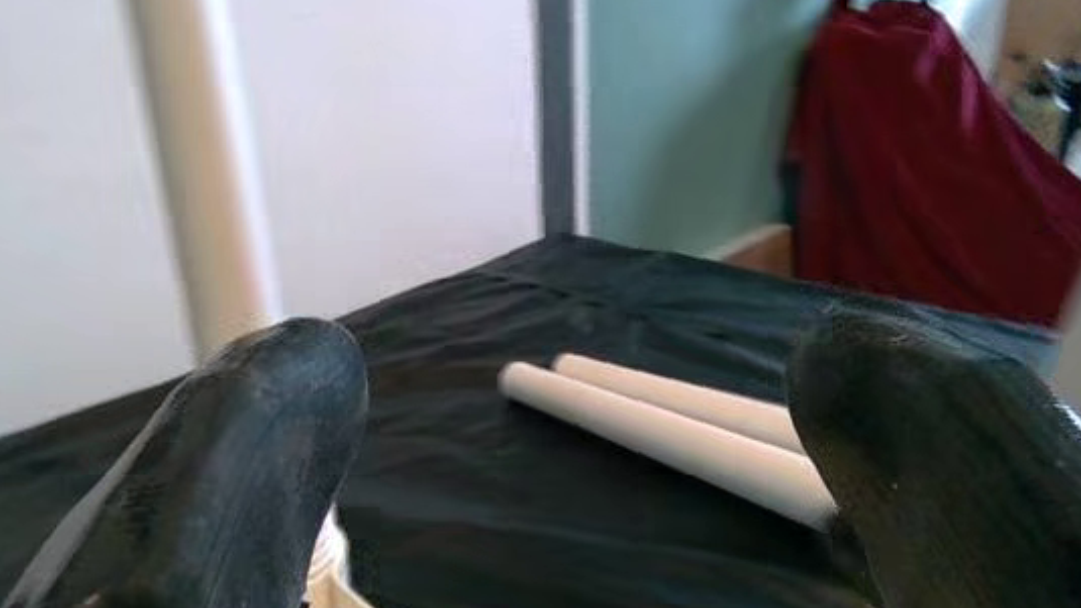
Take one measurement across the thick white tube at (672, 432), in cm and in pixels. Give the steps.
Real size ≈ 3.0 cm
Endpoints: (659, 462), (680, 414)
Size in the image = sqrt((680 - 659)^2 + (462 - 414)^2) = 52 px
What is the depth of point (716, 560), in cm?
38.8
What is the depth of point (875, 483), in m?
0.08
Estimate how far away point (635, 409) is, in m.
0.49
